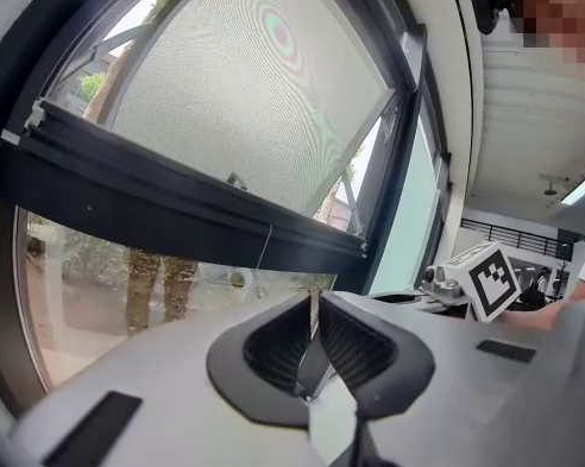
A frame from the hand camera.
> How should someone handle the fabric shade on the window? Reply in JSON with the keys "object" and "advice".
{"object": "window shade", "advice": "Move it slowly and evenly, without yanking or creasing the fabric."}
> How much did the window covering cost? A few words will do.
Can't tell from the photo.
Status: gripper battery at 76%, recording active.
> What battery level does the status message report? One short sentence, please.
The gripper battery is at 76%.
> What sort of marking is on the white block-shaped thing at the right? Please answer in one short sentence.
It has a black square with a blocky white pattern inside, like a printed visual tag.
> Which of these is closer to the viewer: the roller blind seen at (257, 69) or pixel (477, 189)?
roller blind seen at (257, 69)
